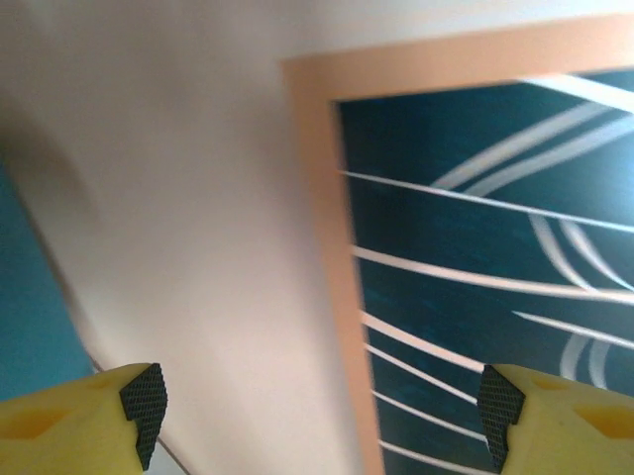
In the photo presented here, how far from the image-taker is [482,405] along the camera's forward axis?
0.302 feet

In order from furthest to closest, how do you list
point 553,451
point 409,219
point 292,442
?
point 292,442, point 409,219, point 553,451

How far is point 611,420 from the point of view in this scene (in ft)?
0.233

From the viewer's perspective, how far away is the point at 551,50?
81mm

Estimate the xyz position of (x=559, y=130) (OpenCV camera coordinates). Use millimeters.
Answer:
(57, -26, 90)

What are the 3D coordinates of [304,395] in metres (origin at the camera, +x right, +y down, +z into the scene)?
(-0.005, 0.068, 0.172)

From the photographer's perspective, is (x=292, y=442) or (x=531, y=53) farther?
(x=292, y=442)

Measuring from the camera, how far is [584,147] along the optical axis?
0.092 meters

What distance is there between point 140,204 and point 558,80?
113 millimetres

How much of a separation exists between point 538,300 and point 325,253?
0.069 meters

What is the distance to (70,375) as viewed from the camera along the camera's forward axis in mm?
136

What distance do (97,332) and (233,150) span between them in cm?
10.7

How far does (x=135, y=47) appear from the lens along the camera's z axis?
0.089 m

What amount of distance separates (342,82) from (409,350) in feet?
0.333

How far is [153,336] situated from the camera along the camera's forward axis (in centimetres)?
15.7

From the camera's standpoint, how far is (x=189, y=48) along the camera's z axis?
88 millimetres

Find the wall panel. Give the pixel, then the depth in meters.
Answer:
[475,246], 0.114 meters

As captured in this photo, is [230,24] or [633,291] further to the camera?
[633,291]
